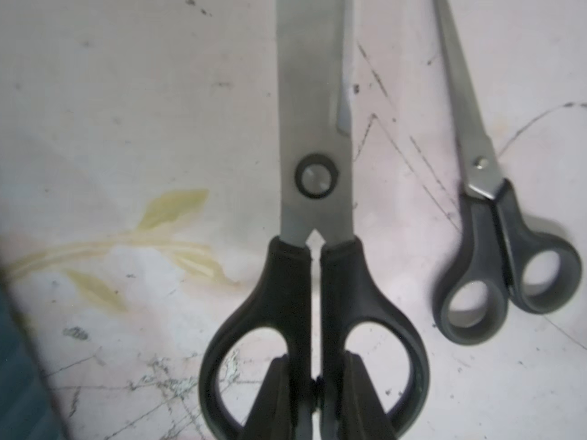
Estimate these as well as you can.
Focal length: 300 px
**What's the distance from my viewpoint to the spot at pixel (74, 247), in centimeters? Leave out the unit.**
11.8

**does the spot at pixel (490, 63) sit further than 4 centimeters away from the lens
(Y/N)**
Y

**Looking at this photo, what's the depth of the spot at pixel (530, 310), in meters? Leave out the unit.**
0.120

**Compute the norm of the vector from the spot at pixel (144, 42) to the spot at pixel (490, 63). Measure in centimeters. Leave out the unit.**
10.9

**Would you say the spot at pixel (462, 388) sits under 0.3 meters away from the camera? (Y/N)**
Y

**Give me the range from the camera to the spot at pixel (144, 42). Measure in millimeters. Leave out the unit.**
92

